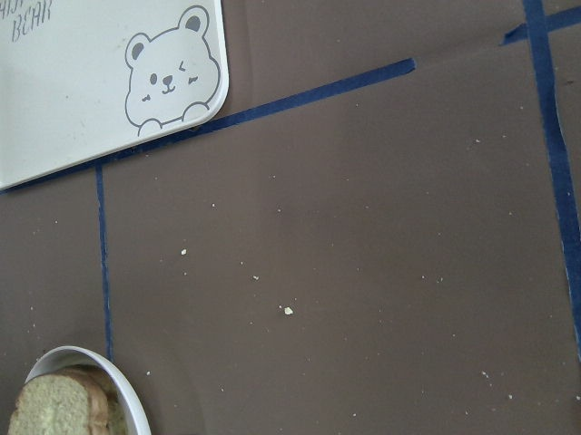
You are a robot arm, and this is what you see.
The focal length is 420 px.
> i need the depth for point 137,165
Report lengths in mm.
406
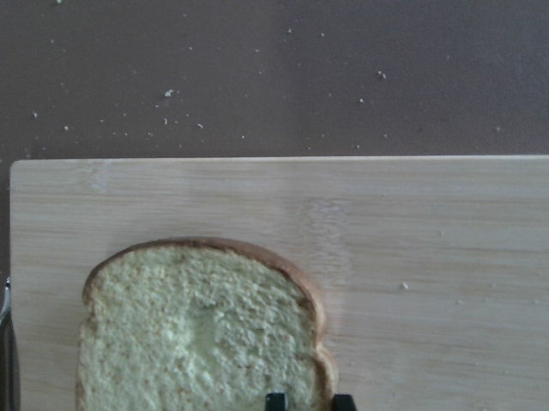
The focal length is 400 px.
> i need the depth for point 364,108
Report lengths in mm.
175
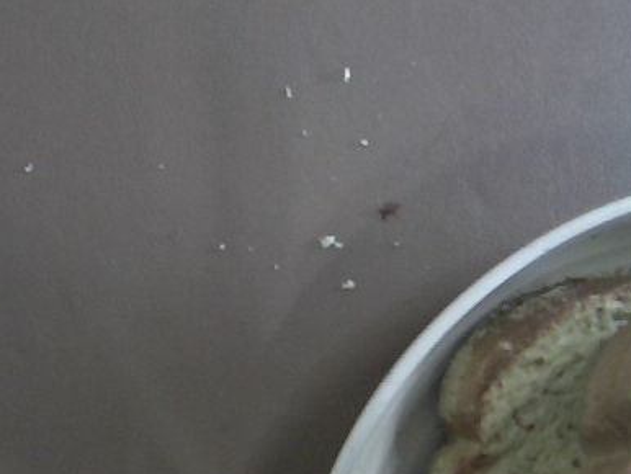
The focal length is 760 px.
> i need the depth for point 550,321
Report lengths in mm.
161
